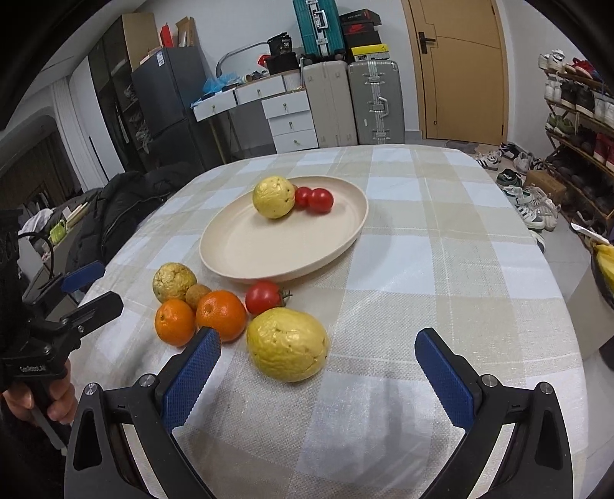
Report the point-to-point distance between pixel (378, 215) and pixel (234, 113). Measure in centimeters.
292.2 cm.
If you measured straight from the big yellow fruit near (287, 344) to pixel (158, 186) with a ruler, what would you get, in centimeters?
98.7 cm.
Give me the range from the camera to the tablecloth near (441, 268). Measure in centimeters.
20.8 cm.
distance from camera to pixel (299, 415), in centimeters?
13.8 cm.
